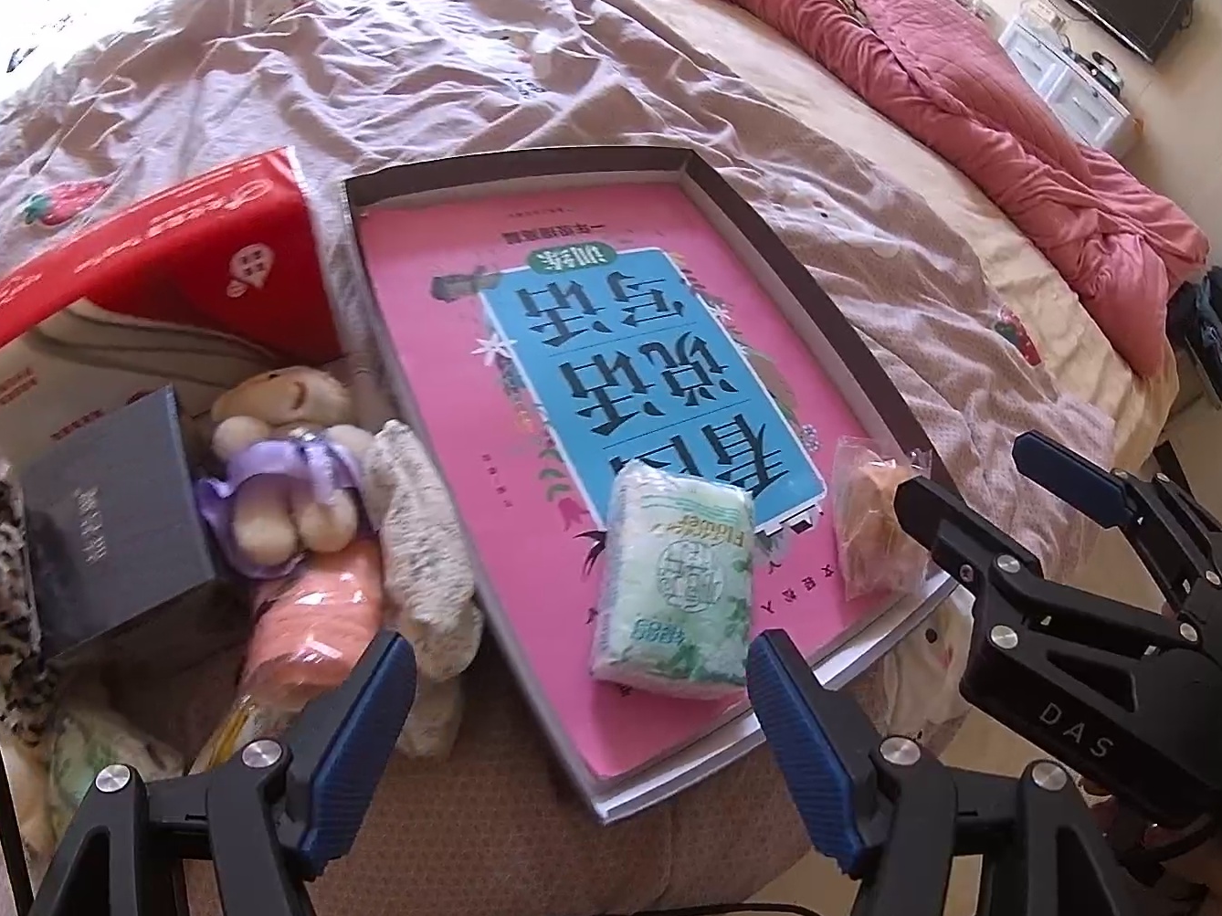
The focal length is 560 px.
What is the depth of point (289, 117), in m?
0.307
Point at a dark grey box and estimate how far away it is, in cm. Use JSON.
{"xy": [117, 529], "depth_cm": 12.8}
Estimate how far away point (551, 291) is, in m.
0.267
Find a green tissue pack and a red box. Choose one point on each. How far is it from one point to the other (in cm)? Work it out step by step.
Green tissue pack: pixel (674, 584), depth ≈ 18.2 cm
Red box: pixel (163, 255), depth ≈ 14.9 cm
Difference in the image plane ≈ 21.8 cm
Depth difference = 18.2 - 14.9 = 3.3 cm
Distance = √(difference in the image plane² + depth difference²) = √(21.8² + 3.3²) = 22.0 cm
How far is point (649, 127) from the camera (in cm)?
36.5
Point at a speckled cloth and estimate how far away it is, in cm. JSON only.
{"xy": [418, 547], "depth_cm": 14.9}
